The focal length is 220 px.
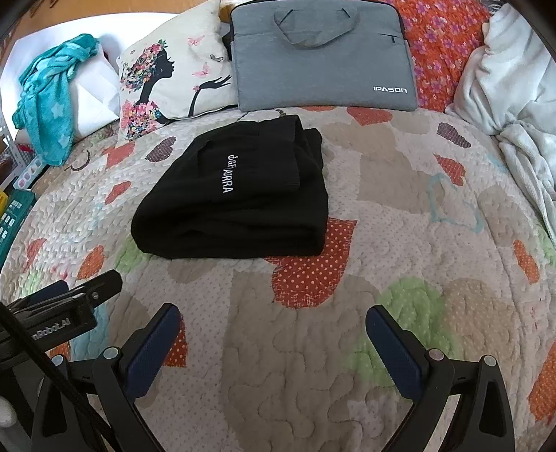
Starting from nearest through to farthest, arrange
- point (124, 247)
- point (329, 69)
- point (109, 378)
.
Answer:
point (109, 378)
point (124, 247)
point (329, 69)

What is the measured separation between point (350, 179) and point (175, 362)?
0.240 metres

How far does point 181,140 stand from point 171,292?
0.339m

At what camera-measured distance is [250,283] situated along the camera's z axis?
0.167 m

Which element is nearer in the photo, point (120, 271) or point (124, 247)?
point (120, 271)

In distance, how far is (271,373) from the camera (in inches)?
4.66

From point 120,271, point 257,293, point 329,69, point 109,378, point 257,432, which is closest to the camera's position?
point 109,378

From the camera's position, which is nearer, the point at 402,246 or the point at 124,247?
the point at 402,246

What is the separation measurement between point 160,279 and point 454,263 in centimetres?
26.5

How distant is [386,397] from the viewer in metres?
0.094

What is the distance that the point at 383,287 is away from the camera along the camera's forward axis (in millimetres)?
149

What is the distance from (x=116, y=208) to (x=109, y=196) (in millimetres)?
65

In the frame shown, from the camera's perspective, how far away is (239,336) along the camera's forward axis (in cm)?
13.8

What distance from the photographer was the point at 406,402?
8.7 centimetres

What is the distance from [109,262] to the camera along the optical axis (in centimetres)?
21.1

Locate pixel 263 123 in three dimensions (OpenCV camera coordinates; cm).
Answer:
(-1.8, -12.9, 25.9)

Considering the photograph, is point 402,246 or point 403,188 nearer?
point 402,246

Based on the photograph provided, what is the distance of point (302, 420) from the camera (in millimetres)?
94

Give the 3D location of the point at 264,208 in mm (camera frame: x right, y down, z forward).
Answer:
(-11, -14, 178)

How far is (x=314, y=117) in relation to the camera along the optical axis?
35.7 cm

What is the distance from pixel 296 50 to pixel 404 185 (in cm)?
35.1

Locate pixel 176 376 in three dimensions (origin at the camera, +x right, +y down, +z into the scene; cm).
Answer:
(-7.3, 10.6, 12.1)

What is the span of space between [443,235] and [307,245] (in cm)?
13.7
